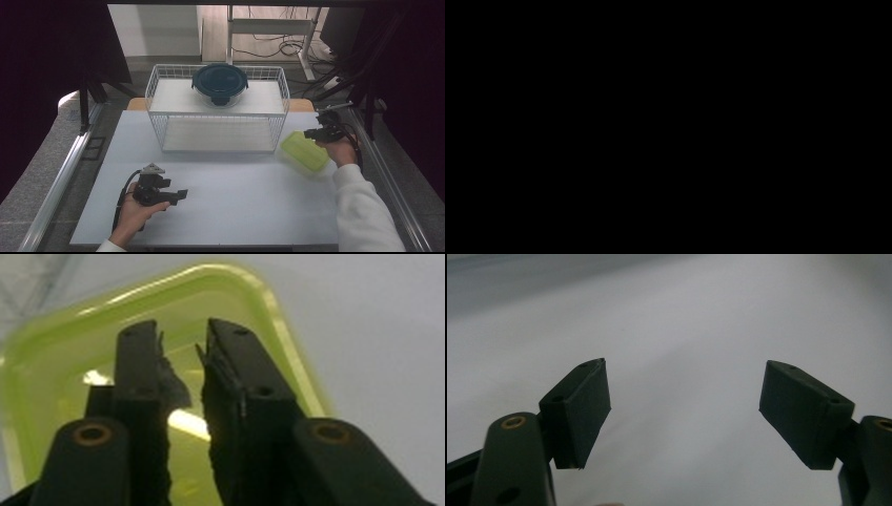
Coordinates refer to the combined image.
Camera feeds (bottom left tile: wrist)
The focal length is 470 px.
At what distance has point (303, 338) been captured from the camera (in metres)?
0.23

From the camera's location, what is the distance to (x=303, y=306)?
0.777 feet

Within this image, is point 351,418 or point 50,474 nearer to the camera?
point 50,474

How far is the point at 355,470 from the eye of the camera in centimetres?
7.0

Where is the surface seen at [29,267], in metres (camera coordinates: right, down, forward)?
(-0.094, -0.054, 0.213)

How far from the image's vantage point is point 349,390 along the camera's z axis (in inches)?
8.98

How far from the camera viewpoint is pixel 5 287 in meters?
0.21

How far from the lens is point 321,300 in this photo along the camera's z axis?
0.783 ft

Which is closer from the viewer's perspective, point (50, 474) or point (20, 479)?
point (50, 474)

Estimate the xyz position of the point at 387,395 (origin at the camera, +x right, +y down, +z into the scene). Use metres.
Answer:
(0.074, 0.006, 0.230)

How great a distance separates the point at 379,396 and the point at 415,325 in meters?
0.04

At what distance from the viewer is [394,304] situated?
242 mm

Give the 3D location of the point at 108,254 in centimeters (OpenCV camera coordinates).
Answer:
(-5.9, -6.5, 23.3)

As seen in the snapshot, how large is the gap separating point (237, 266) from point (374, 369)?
0.268 ft

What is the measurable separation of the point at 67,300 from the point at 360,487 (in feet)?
0.63

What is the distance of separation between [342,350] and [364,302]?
2.8 centimetres

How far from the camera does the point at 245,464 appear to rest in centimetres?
8.1

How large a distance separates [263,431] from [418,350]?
179mm

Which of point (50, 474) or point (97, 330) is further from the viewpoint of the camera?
point (97, 330)

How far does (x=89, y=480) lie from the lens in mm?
62

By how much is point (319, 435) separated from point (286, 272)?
175 mm
